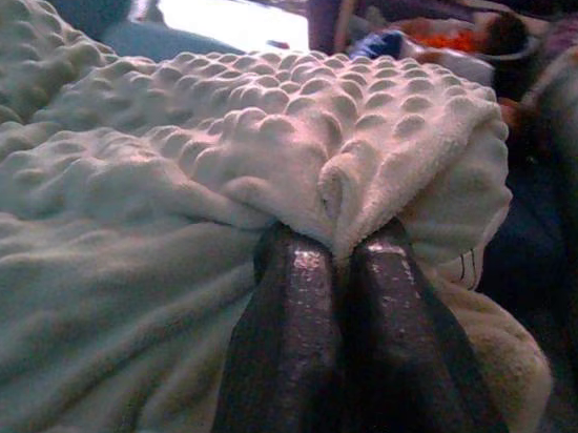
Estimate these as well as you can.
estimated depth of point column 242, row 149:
10.8 cm.
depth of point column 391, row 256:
7.1 cm.
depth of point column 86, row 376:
8.2 cm.
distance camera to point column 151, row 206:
10.5 cm.
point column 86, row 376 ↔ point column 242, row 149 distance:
6.0 cm.
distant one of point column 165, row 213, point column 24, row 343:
Point column 165, row 213.
